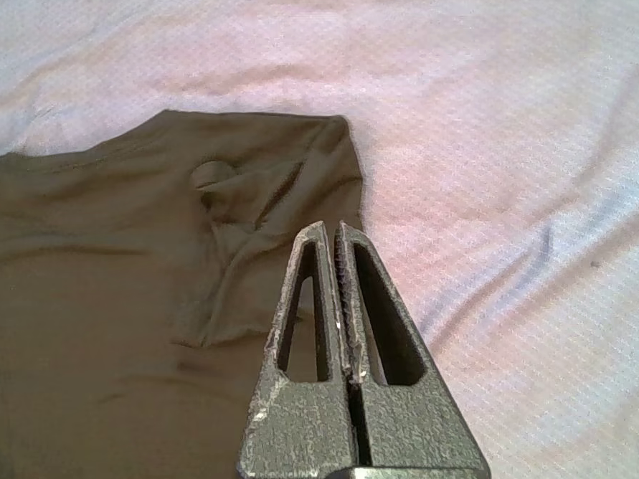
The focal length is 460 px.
please estimate depth for pixel (162, 237)

42.7 centimeters

What depth would a depth sensor at the camera report for pixel (495, 228)?

40.6 centimeters

What's the camera depth reading for pixel (602, 376)?

38.3 centimeters

Has pixel (26, 252) got more than 70 centimeters of space between it and the camera? (Y/N)

N

